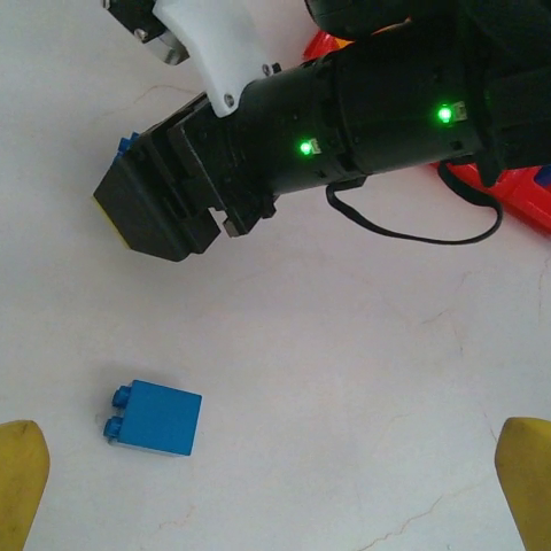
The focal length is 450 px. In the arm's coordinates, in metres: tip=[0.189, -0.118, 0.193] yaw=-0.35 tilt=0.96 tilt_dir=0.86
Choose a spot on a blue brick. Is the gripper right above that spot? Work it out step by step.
Blue brick: pixel (156, 419)
Going straight down, the gripper lands at: (119, 464)
Gap right in the picture: about 0.011 m
Gap up in the picture: about 0.021 m
Picture right, in the arm's axes = (cos(yaw), sin(yaw)) = (cos(-0.35), sin(-0.35)) = (0.939, -0.343)
Picture up, in the arm's axes = (-sin(yaw), cos(yaw)) = (0.343, 0.939)
Move = gap right * picture right + gap up * picture up = 0.011 * (0.939, -0.343) + 0.021 * (0.343, 0.939) = (0.018, 0.016) m
Goal = tip + move = (0.189, -0.118) + (0.018, 0.016) = (0.207, -0.102) m
Distance to move = sqrt(0.018^2 + 0.016^2) = 0.024 m
Lined up (within 0.02 m)? 0.024 >= 0.02, so no
